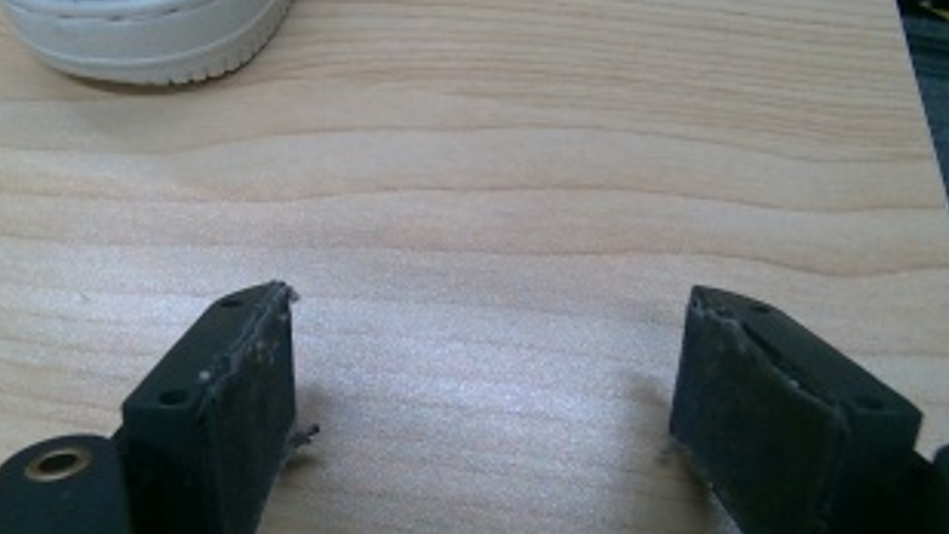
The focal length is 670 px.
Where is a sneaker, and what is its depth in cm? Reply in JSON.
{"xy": [133, 10], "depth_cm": 12.1}
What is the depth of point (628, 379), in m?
0.11
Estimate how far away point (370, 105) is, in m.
0.14
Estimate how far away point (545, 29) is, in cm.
15.2
